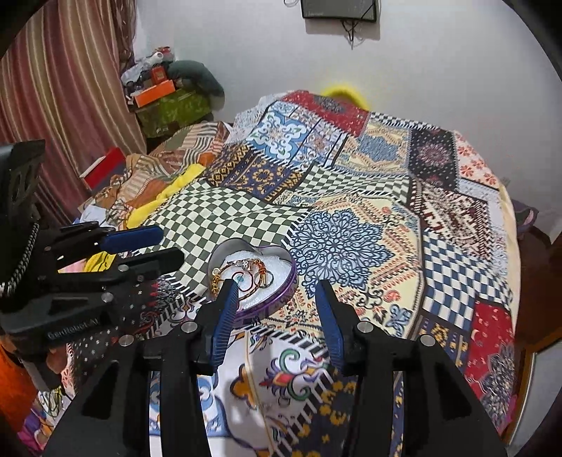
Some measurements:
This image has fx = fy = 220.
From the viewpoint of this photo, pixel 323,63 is 95 cm away.
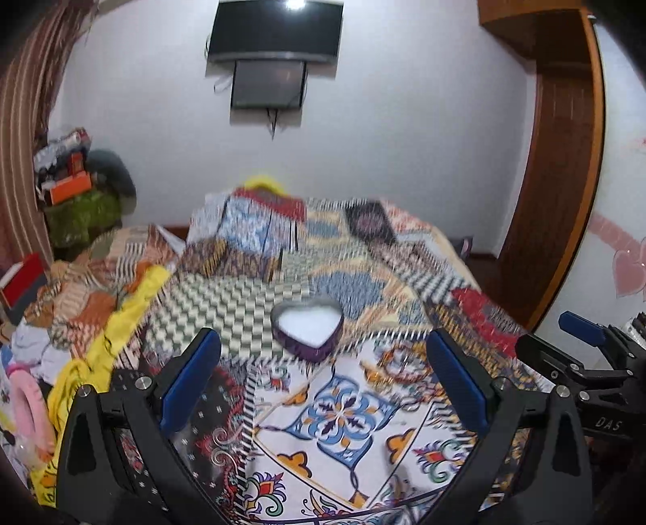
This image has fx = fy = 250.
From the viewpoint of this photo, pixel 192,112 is 112 cm away.
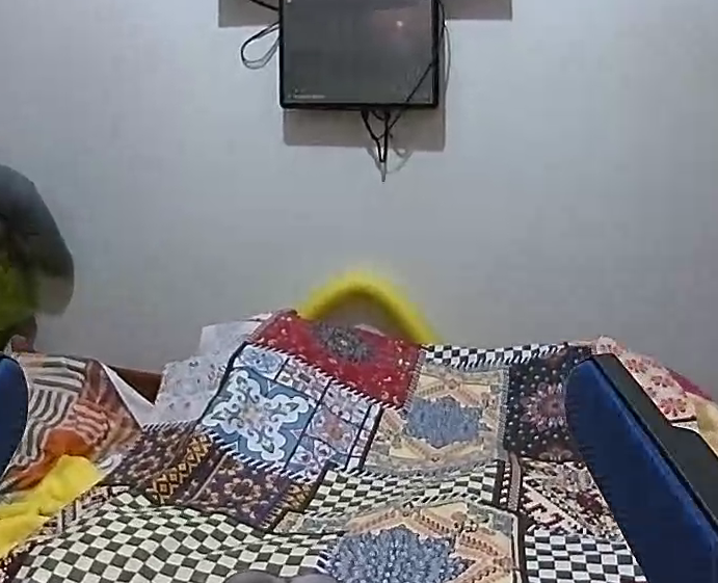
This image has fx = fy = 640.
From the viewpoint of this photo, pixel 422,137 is 156 cm away.
